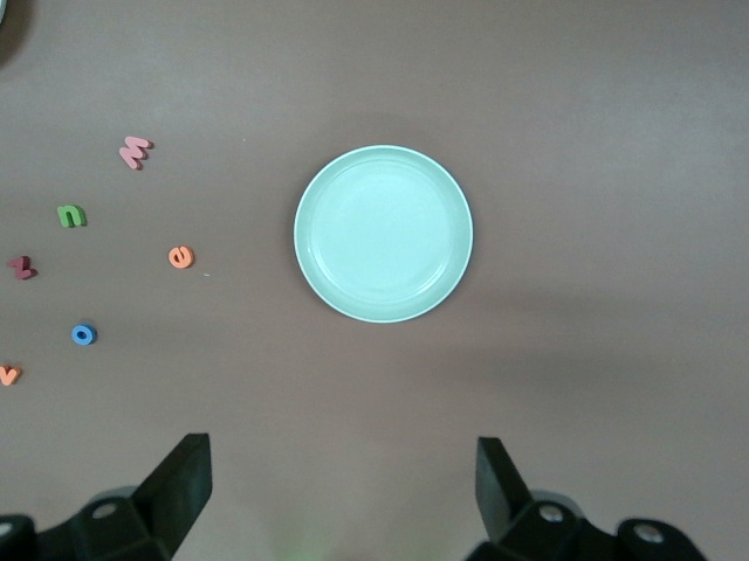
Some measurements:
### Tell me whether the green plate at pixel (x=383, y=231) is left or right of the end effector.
From what I can see, right.

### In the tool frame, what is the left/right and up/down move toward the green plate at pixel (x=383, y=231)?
The gripper should go 0.021 meters to the right and 0.076 meters up.

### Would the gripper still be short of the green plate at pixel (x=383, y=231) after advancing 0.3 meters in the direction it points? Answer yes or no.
yes

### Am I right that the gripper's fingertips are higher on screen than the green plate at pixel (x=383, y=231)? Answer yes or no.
No.

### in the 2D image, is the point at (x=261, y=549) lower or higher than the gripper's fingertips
In the 2D image, the point at (x=261, y=549) appears lower than the gripper's fingertips.

